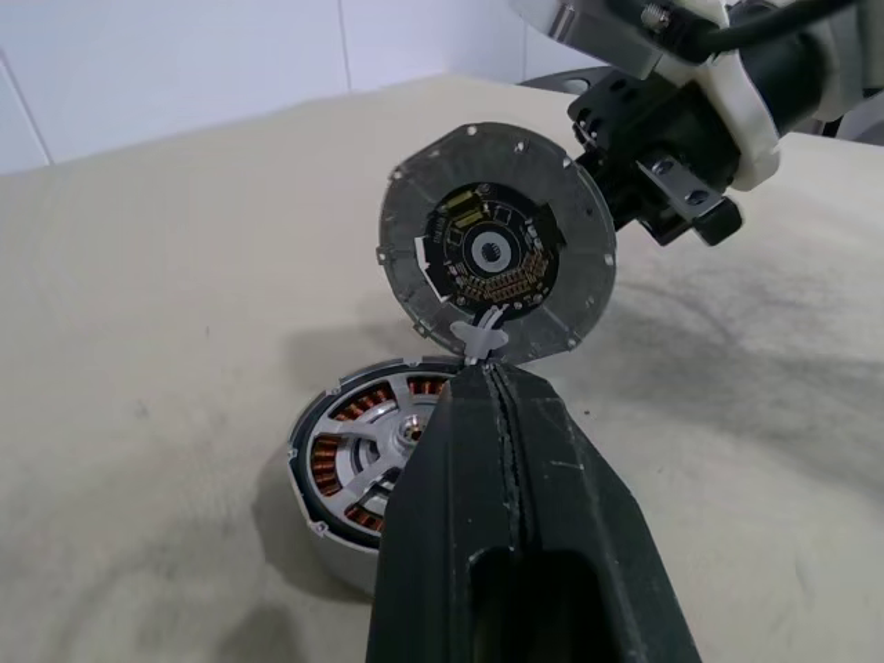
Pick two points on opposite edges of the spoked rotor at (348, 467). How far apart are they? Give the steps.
Real size: about 6.9 cm
Endpoints: (316, 549), (392, 359)
Size in pixels = sqrt((392 - 316)^2 + (549 - 359)^2) = 205 px
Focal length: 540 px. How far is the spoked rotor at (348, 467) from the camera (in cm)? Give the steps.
Distance from the camera = focal length * real size / size in pixels = 540 * 6.9 / 205 = 18.2 cm
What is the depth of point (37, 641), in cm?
15.4
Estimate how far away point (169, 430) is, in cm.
22.4
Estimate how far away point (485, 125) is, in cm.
16.9
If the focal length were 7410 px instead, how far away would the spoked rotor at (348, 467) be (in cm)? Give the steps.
Distance from the camera = focal length * real size / size in pixels = 7410 * 6.9 / 205 = 249.4 cm
